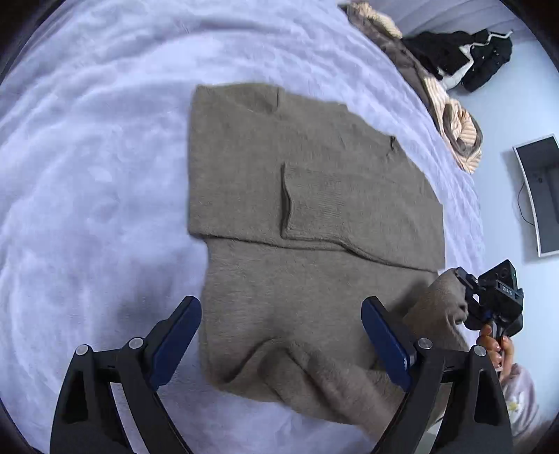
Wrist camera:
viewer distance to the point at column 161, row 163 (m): 0.173
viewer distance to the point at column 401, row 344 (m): 0.065
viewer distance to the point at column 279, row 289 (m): 0.200
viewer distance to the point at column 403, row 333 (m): 0.072
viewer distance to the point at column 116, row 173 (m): 0.151
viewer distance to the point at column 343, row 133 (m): 0.280
